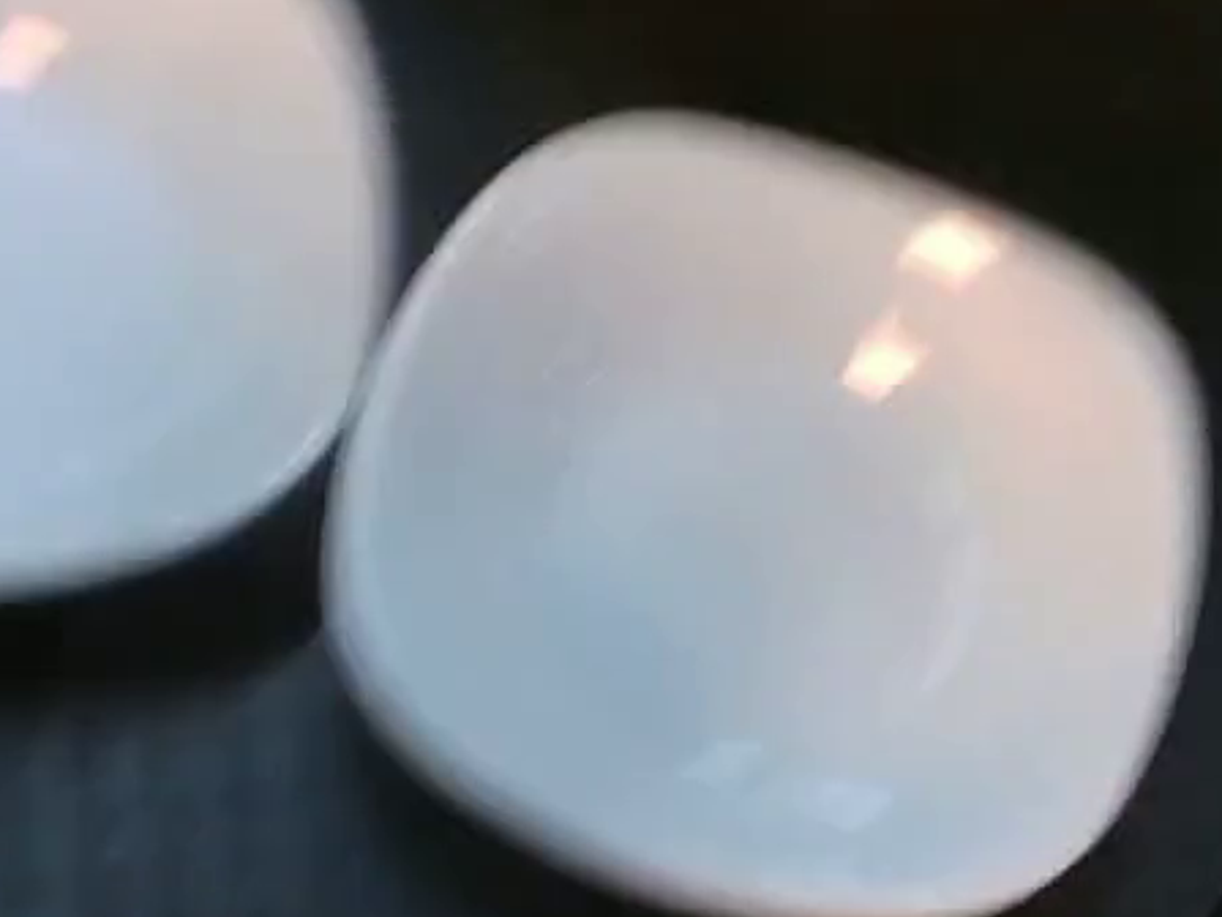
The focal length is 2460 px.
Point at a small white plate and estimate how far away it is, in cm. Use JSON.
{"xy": [770, 514], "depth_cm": 39.5}
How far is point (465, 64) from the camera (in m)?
0.430
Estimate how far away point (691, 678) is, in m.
0.380
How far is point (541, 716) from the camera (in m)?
0.366
